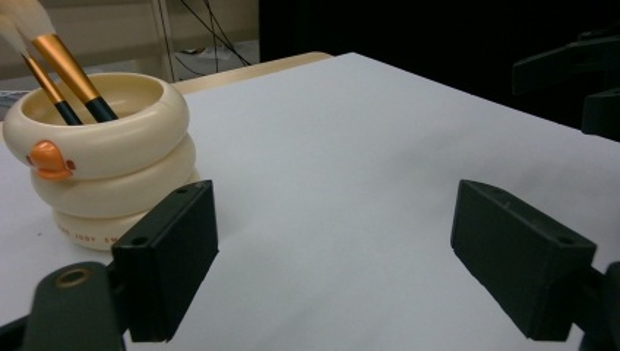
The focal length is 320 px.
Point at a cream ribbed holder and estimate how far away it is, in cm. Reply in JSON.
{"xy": [108, 165], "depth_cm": 20.9}
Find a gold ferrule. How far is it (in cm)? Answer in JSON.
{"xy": [85, 91], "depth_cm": 22.4}
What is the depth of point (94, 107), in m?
0.226
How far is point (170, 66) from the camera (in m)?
1.490
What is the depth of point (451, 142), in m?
0.327
